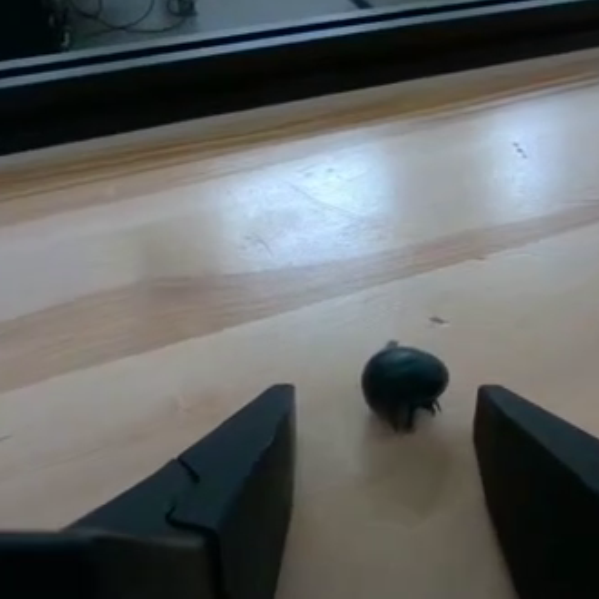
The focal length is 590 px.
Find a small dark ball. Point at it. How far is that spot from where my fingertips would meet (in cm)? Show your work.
Where the fingertips would meet: at (397, 416), depth ≈ 11.0 cm
Small dark ball: at (405, 373), depth ≈ 10.8 cm
Forward = object depth - fingertip depth = 10.8 - 11.0 = -0.2 cm
Right of the fingertips ≈ 0.1 cm
Down from the fingertips ≈ -0.8 cm
Distance = sqrt(forward^2 + right^2 + down^2) = sqrt((-0.2)^2 + 0.1^2 + (-0.8)^2) = 0.8 cm
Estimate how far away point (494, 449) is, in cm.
9.7
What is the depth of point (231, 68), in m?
0.190
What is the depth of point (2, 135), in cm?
17.5
